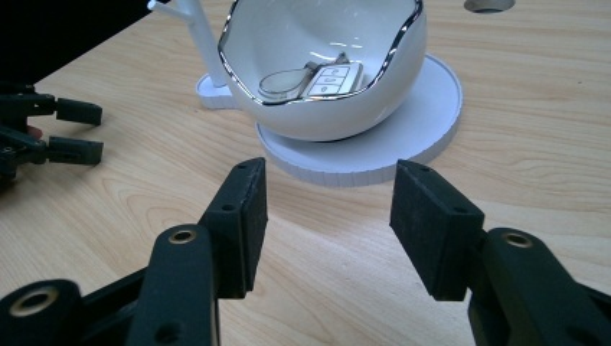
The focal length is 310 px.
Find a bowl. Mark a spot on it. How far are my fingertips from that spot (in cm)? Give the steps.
Where the fingertips would meet: pixel (329, 191), depth ≈ 11.2 cm
Bowl: pixel (291, 41), depth ≈ 25.2 cm
Forward = object depth - fingertip depth = 25.2 - 11.2 = 14.0 cm
Right of the fingertips ≈ -1.9 cm
Down from the fingertips ≈ -11.3 cm
Total distance = sqrt(forward^2 + right^2 + down^2) = sqrt(14.0^2 + (-1.9)^2 + (-11.3)^2) = 18.1 cm
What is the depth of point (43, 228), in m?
0.259
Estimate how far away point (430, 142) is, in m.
0.213
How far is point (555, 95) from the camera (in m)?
0.235
